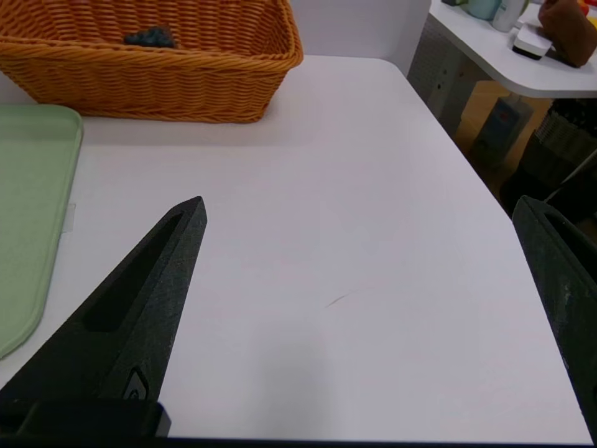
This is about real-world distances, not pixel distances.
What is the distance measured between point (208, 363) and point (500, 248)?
0.274m

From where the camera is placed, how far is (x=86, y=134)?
40.4 cm

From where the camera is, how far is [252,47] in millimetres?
514

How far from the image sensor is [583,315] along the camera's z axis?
0.262 ft

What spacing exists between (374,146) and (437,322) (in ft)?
0.724

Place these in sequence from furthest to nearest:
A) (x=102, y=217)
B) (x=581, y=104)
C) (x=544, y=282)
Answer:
(x=581, y=104) → (x=102, y=217) → (x=544, y=282)

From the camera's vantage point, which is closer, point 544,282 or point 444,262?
point 544,282

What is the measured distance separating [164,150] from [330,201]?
0.170m

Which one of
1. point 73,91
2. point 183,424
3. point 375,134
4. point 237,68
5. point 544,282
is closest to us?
point 544,282

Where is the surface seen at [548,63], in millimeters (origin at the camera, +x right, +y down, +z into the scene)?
(455, -293, 703)

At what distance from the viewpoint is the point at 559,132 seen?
1.285 meters

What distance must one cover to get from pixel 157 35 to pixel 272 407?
372mm

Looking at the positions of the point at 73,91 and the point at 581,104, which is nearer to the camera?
the point at 73,91

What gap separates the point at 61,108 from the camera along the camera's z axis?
406mm

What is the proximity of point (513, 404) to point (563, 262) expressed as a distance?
0.226m

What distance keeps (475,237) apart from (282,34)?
293 mm

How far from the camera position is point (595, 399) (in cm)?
7.5

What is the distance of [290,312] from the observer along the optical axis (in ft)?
0.966

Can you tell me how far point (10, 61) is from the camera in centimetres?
35.2

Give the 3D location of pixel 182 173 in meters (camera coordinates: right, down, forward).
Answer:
(-0.107, -0.047, 0.383)

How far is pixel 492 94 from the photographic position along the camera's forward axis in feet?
6.411

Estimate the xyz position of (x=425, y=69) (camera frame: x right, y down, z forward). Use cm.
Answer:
(31.0, -37.6, 96.2)

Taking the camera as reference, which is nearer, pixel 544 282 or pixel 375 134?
pixel 544 282
